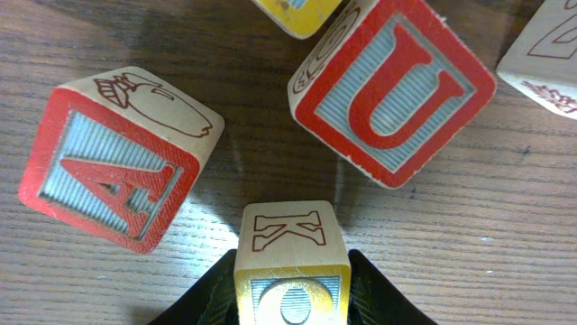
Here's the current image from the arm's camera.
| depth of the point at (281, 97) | 8.5cm. |
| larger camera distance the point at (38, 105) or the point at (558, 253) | The point at (558, 253). |
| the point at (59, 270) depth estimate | 10.7cm. |
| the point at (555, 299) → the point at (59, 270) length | 20.2cm. |
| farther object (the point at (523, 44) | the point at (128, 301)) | The point at (128, 301). |
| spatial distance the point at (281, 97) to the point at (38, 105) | 7.0cm. |
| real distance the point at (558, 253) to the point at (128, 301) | 17.2cm. |
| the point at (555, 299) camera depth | 12.6cm. |
